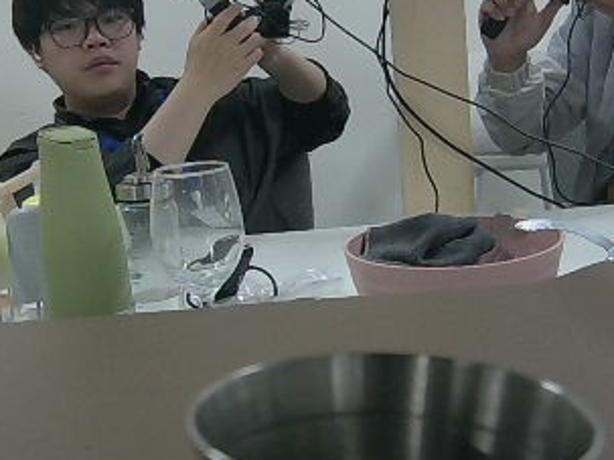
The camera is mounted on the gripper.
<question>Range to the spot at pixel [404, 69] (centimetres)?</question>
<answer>123.9 cm.</answer>
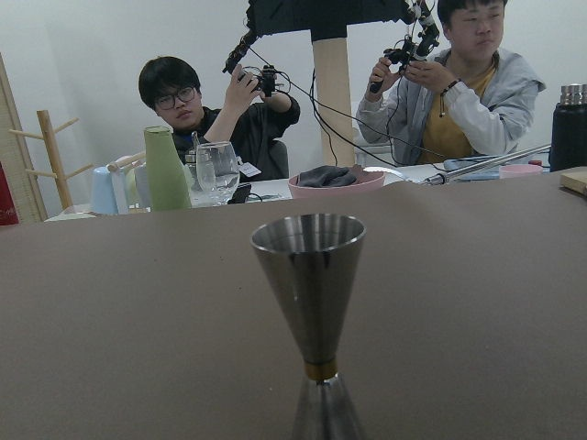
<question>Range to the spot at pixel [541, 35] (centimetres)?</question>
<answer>239.6 cm.</answer>
